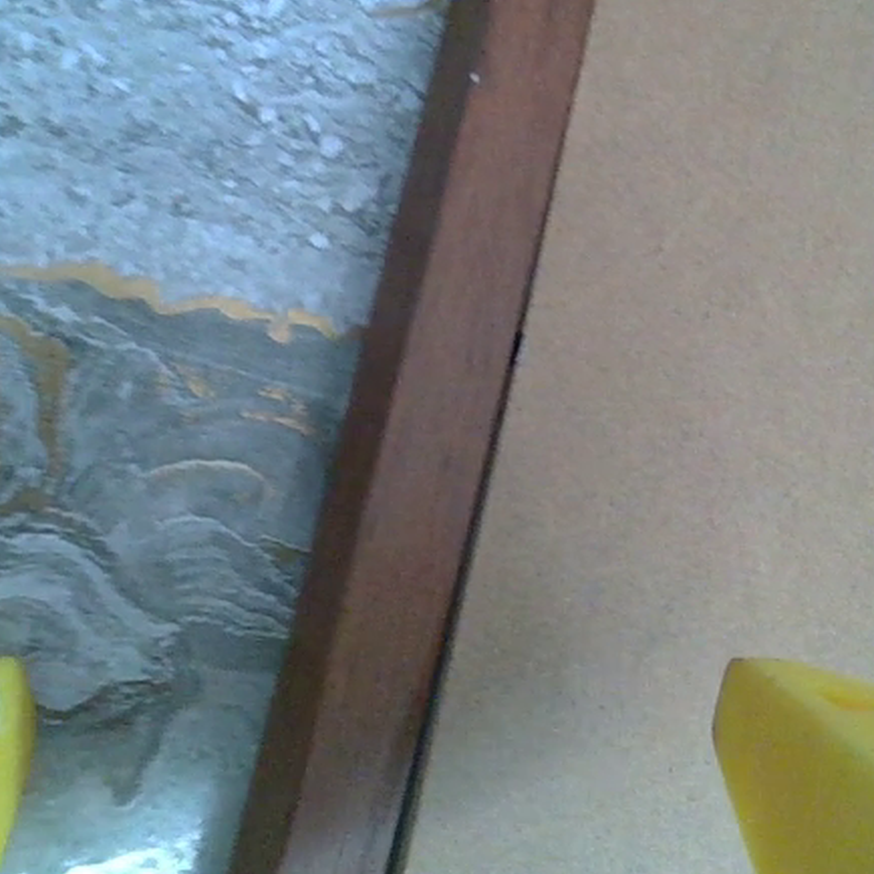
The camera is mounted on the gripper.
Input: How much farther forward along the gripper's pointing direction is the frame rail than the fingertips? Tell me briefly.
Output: About 23 millimetres along the axis.
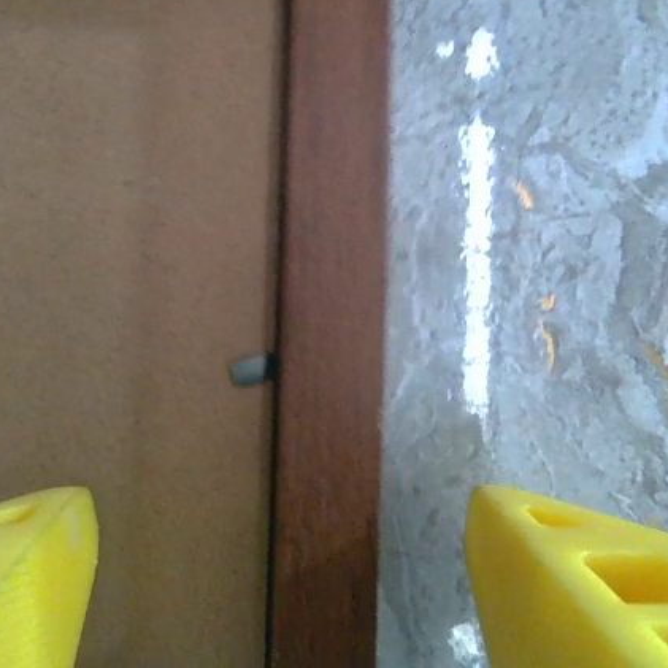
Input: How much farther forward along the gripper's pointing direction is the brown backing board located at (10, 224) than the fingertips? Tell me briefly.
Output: About 27 millimetres along the axis.
